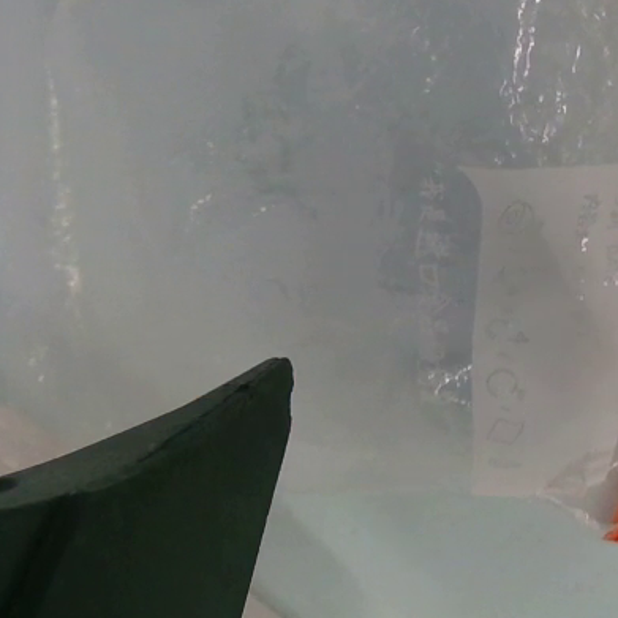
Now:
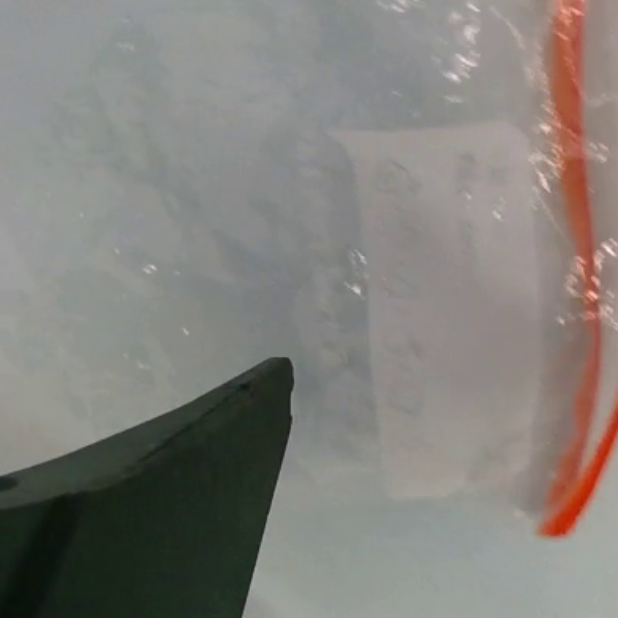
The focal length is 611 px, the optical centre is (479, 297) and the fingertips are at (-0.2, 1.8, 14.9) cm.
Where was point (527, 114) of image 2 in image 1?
out of view
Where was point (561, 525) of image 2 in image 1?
out of view
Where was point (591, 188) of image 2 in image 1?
out of view
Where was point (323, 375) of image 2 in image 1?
[425, 383]
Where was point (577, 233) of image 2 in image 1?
out of view
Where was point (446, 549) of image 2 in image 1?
[517, 543]
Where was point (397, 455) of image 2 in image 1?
[486, 459]
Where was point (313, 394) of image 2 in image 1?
[414, 399]
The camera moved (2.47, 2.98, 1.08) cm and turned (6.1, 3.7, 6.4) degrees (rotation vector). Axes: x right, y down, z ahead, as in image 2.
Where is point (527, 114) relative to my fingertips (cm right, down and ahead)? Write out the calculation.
Match in image 1: out of view, so can't triangulate
Depth ≈ 19.5 cm
Right of the camera = (x − centre x) × depth / focal length = (527 − 479) × 19.5 / 611 = 1.5 cm
Down from the camera = (y − centre y) × depth / focal length = (114 − 297) × 19.5 / 611 = -5.8 cm
From the fingertips = (right, down, depth) − fingertips = (1.5, -5.8, 19.5) − (-0.2, 1.8, 14.9) = (1.7, -7.6, 4.6) cm
Between the fingers? no
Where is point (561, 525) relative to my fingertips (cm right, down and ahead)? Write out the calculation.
Match in image 1: out of view, so can't triangulate
Depth ≈ 21.4 cm
Right of the camera = (x − centre x) × depth / focal length = (561 − 479) × 21.4 / 611 = 2.9 cm
Down from the camera = (y − centre y) × depth / focal length = (525 − 297) × 21.4 / 611 = 8.0 cm
From the fingertips = (right, down, depth) − fingertips = (2.9, 8.0, 21.4) − (-0.2, 1.8, 14.9) = (3.1, 6.2, 6.5) cm
Between the fingers? no
